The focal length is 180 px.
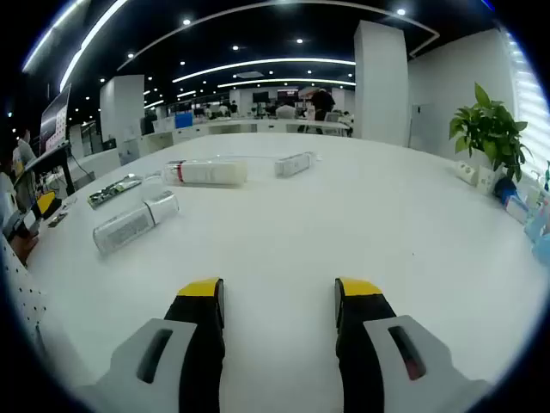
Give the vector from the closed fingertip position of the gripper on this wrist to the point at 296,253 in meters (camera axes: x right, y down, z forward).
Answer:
(0.006, -0.007, 0.040)

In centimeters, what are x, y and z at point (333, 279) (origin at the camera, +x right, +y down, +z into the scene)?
(4.6, 6.4, 13.9)

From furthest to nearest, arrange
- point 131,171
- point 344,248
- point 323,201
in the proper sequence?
1. point 131,171
2. point 323,201
3. point 344,248

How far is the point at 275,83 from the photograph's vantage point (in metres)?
4.669

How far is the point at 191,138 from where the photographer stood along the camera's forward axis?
253.4 cm

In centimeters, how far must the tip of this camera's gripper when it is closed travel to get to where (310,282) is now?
2.0

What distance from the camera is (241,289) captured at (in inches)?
5.12

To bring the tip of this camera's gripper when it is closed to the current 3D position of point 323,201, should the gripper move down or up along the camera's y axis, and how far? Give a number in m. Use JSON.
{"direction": "up", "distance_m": 0.057}

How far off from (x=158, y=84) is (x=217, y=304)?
6566mm

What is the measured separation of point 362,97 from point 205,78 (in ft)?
15.822

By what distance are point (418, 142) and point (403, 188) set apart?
3.057 m

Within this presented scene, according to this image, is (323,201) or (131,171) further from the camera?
(131,171)

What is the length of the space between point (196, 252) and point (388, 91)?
2.777 meters

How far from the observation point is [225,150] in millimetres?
591

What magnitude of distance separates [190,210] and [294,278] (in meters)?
0.176

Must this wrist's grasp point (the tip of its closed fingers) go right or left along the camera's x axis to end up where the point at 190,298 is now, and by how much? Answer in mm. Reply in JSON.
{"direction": "left", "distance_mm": 60}

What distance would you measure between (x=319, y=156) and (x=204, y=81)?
591.9cm

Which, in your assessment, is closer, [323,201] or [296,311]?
[296,311]

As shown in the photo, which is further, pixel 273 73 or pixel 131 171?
pixel 273 73

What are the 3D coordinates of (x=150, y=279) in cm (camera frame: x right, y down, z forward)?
(-11.7, 7.0, 12.6)

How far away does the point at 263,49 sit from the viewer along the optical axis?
319.8 centimetres

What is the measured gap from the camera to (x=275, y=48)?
3.170 metres

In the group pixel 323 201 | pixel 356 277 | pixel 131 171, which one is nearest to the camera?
pixel 356 277

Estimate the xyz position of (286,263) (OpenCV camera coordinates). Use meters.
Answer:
(0.007, 0.054, 0.156)

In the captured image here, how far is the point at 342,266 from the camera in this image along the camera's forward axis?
0.151m

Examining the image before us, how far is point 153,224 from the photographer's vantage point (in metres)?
0.195

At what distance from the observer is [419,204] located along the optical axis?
0.828 ft
